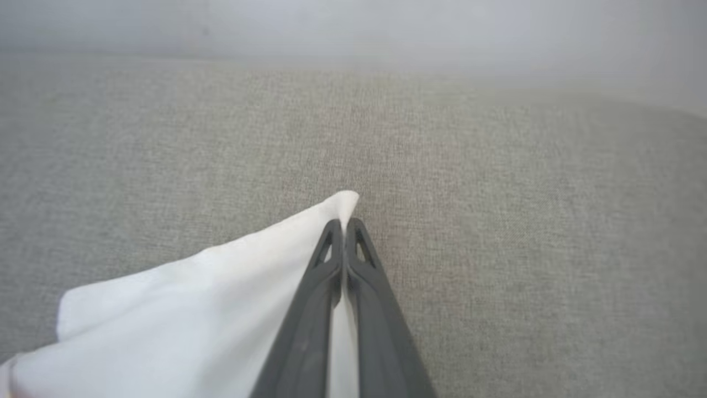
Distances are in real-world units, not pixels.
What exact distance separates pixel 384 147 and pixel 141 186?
0.438 ft

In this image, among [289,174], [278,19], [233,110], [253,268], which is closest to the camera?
[253,268]

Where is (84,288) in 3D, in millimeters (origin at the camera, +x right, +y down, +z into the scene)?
(-124, 32, 120)

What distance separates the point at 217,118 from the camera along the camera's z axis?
164mm

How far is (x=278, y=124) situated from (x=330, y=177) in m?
0.050

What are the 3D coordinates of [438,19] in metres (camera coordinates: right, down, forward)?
(0.090, -0.211, 0.279)

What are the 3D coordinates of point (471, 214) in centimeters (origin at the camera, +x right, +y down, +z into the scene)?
(6.2, -0.3, 14.1)

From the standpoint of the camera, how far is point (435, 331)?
4.59 inches

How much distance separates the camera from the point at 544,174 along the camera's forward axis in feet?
0.505

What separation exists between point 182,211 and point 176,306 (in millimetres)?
47

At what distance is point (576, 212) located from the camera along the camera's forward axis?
5.68 inches

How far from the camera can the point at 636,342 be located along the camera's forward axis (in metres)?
0.118

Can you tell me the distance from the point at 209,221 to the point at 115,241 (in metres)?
0.045

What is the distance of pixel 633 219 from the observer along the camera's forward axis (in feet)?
0.474

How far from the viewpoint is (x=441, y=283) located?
125 millimetres

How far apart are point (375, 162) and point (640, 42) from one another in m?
0.359

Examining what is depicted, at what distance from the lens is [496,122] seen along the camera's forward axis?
171 mm

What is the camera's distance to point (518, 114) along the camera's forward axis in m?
0.176

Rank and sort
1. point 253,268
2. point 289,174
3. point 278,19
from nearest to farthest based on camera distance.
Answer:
point 253,268, point 289,174, point 278,19

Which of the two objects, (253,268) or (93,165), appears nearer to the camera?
(253,268)

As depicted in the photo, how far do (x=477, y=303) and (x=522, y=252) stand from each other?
0.036 m

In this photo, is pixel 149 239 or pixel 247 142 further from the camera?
pixel 247 142
